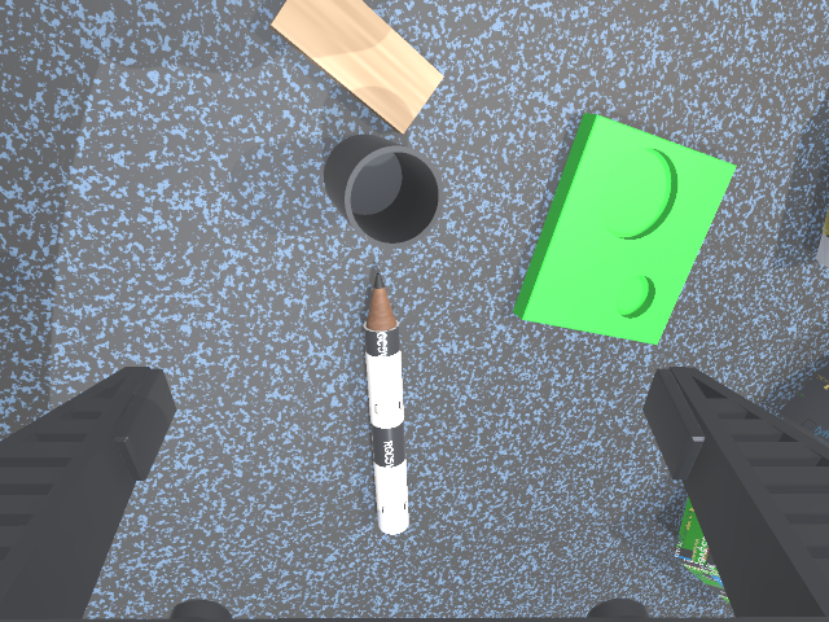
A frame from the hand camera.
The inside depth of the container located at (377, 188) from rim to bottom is 43 mm.
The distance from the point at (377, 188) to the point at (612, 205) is 113 mm.
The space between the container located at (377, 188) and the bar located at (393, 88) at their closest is 5 mm.
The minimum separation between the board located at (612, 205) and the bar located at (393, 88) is 71 mm.
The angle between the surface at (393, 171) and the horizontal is 1°.
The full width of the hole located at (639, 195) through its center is 43 mm.
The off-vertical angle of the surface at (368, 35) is 90°.
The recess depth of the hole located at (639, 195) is 5 mm.
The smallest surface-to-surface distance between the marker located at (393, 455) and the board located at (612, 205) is 60 mm.
